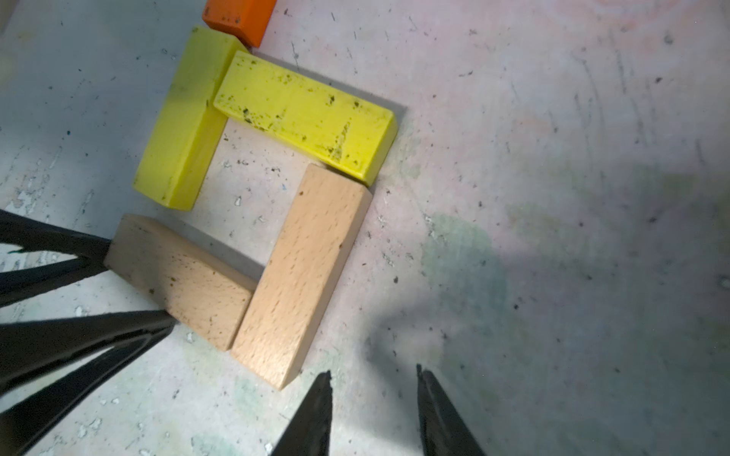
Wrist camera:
<question>From this vantage point, how far off is the spot at (495,273)?</question>
<answer>roughly 105 mm</answer>
<question>How far into the scene is the spot at (659,188), counting from the camera?</question>
<answer>roughly 95 mm</answer>
<question>Compare the depth of the spot at (92,46) and the spot at (536,86); which is closer to the camera?</question>
<answer>the spot at (536,86)</answer>
<question>Could you figure out which of the spot at (389,37) and the spot at (633,209) is farther away?</question>
<answer>the spot at (389,37)</answer>
<question>Give me the depth of the spot at (218,305).</question>
<answer>roughly 122 mm</answer>
<question>Now find how far the spot at (92,46) is from the spot at (659,188).</question>
<answer>roughly 337 mm</answer>
